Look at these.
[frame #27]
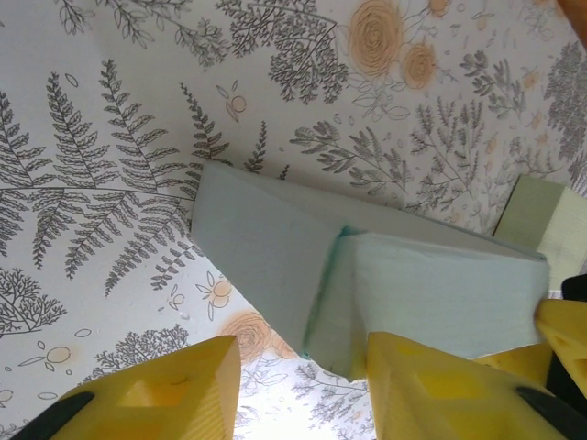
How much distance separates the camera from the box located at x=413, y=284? 10.9 centimetres
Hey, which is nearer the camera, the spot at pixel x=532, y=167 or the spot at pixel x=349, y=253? the spot at pixel x=349, y=253
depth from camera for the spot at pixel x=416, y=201 27.1 centimetres
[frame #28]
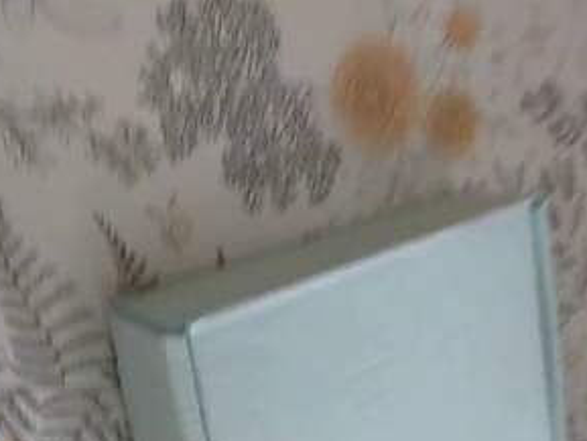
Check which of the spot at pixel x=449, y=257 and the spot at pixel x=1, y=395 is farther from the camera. the spot at pixel x=449, y=257
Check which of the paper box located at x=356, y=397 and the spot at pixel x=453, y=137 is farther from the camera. the spot at pixel x=453, y=137
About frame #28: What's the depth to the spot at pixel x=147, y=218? 24.0 centimetres
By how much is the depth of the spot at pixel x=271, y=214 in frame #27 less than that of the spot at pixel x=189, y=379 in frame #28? 8.8 centimetres
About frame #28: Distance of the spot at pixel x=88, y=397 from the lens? 23.3 centimetres
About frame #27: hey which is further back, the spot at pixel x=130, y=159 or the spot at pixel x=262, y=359 the spot at pixel x=262, y=359
